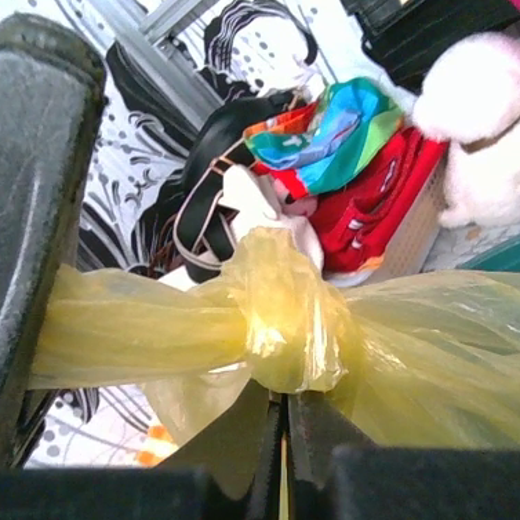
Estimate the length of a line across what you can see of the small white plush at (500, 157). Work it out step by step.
True size ≈ 21.5 cm
Endpoints: (469, 37), (517, 223)
Size in the image = √((517 − 469)² + (223 − 37)²) = 192 px
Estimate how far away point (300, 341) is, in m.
0.12
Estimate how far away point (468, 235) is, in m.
0.68
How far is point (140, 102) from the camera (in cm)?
82.5
